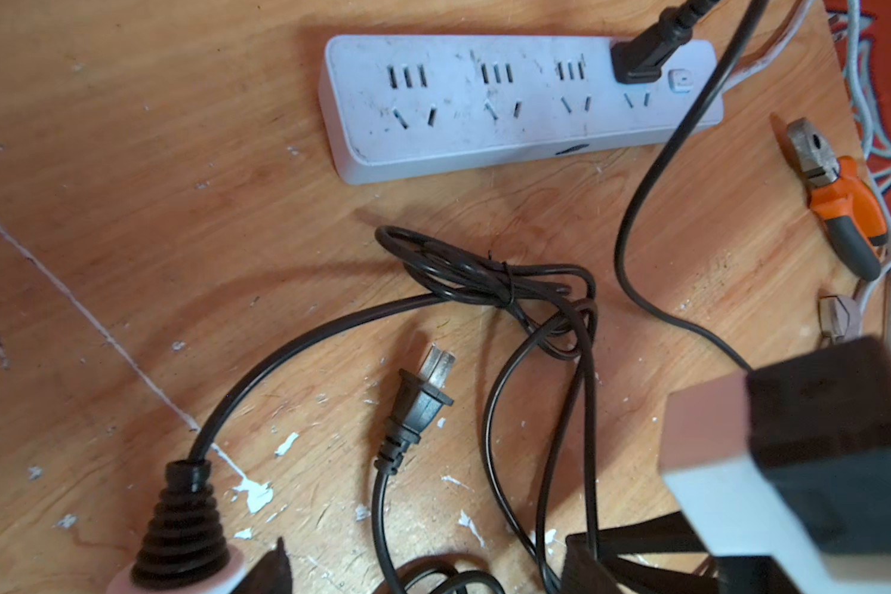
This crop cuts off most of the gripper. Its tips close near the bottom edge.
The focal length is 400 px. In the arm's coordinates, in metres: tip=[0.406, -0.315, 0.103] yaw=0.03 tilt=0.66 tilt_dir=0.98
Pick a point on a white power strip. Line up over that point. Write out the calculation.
White power strip: at (431, 104)
Spot straight below the gripper: (344, 480)
Error right in the image ~ 0.025 m
Error up in the image ~ 0.140 m
Image right, in the arm's axes = (cos(yaw), sin(yaw)) = (cos(0.03), sin(0.03)) = (1.000, 0.030)
Image up, in the arm's axes = (-sin(yaw), cos(yaw)) = (-0.030, 1.000)
Move = error right * image right + error up * image up = 0.025 * (1.000, 0.030) + 0.140 * (-0.030, 1.000) = (0.021, 0.141) m
Goal = tip + move = (0.406, -0.315) + (0.021, 0.141) = (0.427, -0.174) m
Length of the move = sqrt(0.021**2 + 0.141**2) = 0.143 m
Already lined up (within 0.02 m)? 0.143 >= 0.02, so no
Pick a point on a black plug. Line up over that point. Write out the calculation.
Black plug: at (641, 54)
Spot straight below the gripper: (344, 480)
Error right in the image ~ 0.129 m
Error up in the image ~ 0.182 m
Image right, in the arm's axes = (cos(yaw), sin(yaw)) = (cos(0.03), sin(0.03)) = (1.000, 0.030)
Image up, in the arm's axes = (-sin(yaw), cos(yaw)) = (-0.030, 1.000)
Move = error right * image right + error up * image up = 0.129 * (1.000, 0.030) + 0.182 * (-0.030, 1.000) = (0.124, 0.186) m
Goal = tip + move = (0.406, -0.315) + (0.124, 0.186) = (0.530, -0.129) m
Length of the move = sqrt(0.124**2 + 0.186**2) = 0.224 m
Already lined up (within 0.02 m)? 0.224 >= 0.02, so no
